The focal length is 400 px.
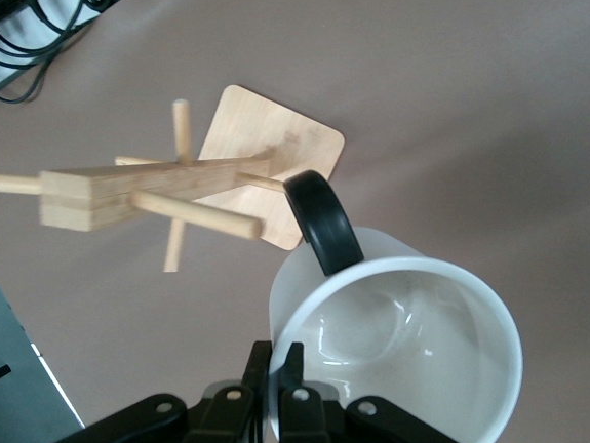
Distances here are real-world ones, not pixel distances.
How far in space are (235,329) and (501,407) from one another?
0.442 meters

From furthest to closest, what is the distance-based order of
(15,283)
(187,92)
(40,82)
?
(15,283)
(40,82)
(187,92)

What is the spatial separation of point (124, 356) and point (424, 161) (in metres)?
0.510

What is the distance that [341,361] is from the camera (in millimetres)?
229

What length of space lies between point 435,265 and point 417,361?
0.094m

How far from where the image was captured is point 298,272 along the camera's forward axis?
18.5cm

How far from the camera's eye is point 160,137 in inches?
20.76

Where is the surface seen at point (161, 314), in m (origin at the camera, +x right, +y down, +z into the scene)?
(-0.192, 0.134, 0.572)

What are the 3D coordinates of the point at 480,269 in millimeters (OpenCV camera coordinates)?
(228, 59, 481)

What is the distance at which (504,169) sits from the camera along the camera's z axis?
1.498 ft

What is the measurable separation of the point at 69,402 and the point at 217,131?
0.499 m

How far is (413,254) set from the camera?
0.480 ft

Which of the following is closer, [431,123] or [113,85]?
[431,123]

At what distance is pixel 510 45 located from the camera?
0.434m

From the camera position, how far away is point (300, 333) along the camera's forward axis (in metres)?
0.225

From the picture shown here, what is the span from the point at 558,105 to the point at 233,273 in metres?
0.439

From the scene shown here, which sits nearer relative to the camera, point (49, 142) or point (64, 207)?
point (64, 207)

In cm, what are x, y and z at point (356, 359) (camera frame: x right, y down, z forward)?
(3.6, 8.0, 22.9)

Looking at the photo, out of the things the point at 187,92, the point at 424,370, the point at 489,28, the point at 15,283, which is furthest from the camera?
the point at 15,283

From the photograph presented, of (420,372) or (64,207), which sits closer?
(64,207)

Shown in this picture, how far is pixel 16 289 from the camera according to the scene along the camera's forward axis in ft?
2.015

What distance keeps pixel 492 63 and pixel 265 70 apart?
26.1 cm

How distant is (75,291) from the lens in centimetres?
59.4
